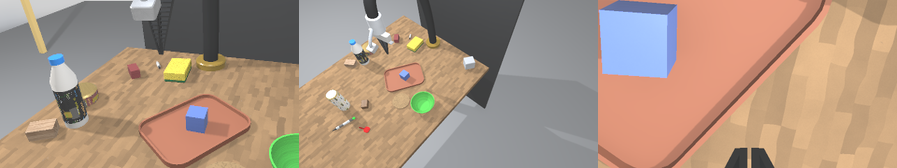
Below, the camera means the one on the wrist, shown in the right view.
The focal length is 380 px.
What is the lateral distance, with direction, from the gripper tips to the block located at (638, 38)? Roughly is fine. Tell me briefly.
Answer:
Estimate: 0.06 metres left.
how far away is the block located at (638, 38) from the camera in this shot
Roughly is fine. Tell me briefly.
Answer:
Around 0.22 metres.
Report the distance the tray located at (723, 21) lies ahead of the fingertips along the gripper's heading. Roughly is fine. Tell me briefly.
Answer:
The tray located at (723, 21): 0.17 metres.
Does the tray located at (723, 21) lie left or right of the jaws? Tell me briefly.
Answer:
Hmm, left.
